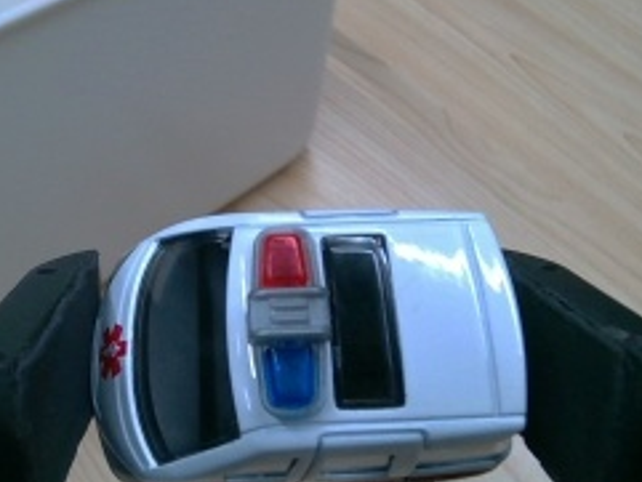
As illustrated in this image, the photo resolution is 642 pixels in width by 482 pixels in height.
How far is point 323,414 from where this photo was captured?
0.07 meters

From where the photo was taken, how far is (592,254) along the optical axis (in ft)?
0.94

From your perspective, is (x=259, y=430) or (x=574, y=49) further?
(x=574, y=49)

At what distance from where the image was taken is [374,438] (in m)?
0.07

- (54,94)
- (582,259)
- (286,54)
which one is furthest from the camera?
(582,259)

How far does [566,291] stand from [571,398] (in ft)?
0.05

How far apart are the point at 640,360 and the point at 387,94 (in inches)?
10.80

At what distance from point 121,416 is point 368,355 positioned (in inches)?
1.33

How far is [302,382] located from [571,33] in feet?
1.19

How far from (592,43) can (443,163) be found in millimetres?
135

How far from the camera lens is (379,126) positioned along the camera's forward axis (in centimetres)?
31.6

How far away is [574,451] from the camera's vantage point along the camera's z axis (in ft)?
0.27

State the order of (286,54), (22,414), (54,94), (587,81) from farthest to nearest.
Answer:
(587,81) → (286,54) → (54,94) → (22,414)

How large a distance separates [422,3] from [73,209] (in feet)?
0.90

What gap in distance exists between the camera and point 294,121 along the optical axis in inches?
10.31

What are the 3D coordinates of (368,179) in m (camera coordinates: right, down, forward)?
(0.023, -0.031, 0.297)

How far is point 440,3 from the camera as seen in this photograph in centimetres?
37.4

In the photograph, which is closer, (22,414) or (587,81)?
(22,414)

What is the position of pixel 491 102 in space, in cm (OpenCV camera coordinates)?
(9.1, -7.6, 33.2)

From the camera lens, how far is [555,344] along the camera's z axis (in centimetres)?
8.5

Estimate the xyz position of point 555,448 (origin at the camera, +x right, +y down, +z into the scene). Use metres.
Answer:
(0.032, 0.029, 0.085)

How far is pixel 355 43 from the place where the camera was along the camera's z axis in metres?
0.35
